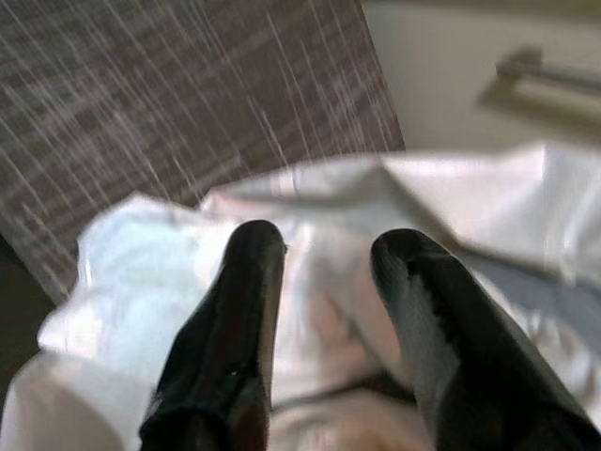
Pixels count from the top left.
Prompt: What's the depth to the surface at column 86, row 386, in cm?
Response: approximately 23.0 centimetres

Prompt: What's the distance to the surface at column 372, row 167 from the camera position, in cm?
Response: approximately 22.1 centimetres

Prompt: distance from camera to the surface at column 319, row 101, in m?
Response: approximately 0.358 metres

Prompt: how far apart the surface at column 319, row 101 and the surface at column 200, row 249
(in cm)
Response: approximately 18.6 centimetres

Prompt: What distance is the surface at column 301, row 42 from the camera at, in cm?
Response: approximately 33.6 centimetres

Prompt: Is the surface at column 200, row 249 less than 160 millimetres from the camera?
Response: no

